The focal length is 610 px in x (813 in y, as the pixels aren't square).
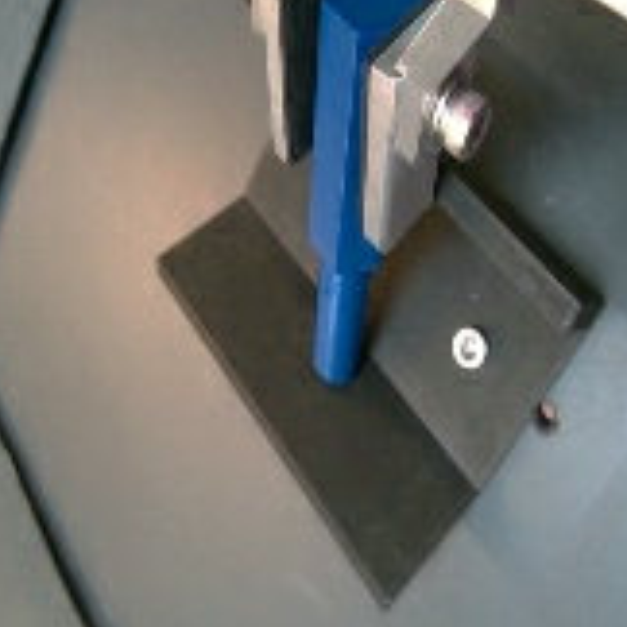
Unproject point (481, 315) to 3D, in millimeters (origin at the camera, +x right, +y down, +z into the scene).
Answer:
(52, 0, 188)

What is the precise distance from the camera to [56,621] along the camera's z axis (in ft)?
0.960

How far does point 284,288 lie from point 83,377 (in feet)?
0.447

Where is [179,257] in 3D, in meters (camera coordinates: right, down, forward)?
(-0.048, -0.015, 0.220)

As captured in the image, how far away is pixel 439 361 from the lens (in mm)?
195

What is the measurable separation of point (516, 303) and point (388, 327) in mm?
43

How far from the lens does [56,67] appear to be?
0.309m

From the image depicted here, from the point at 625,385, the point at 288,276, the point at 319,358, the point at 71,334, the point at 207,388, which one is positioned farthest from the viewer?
the point at 71,334

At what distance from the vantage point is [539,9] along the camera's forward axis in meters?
0.184

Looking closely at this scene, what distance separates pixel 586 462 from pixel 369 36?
0.118 m

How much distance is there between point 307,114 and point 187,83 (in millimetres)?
132

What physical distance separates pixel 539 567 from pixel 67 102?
0.267 meters

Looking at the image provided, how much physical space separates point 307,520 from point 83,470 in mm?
132

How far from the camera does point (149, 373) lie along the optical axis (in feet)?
0.907

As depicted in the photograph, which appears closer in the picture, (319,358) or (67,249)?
(319,358)

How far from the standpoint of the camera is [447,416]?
19.4 centimetres

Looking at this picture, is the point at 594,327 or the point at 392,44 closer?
the point at 392,44

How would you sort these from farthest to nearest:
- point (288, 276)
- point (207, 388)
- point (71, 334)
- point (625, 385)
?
point (71, 334) > point (207, 388) > point (288, 276) > point (625, 385)

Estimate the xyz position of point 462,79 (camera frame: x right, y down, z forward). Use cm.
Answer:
(2.7, -3.2, 10.9)

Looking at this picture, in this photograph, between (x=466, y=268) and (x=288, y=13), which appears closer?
(x=288, y=13)

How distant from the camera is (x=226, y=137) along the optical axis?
25.0 cm

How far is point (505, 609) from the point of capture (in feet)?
0.631

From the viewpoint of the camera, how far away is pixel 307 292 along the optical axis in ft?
0.716
